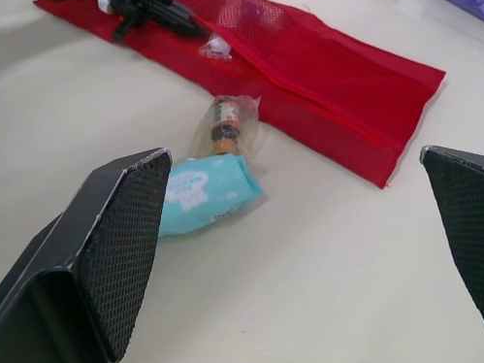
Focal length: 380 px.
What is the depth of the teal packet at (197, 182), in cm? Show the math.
True size ~ 5.4 cm
Edges: (189, 160), (214, 223)
Apparent size = sqrt((214 - 189)**2 + (223 - 160)**2) = 68 px
Depth = focal length * true size / apparent size = 380 * 5.4 / 68 = 30.2 cm
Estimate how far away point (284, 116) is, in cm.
37.6
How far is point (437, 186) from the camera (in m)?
0.096
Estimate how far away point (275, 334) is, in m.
0.250
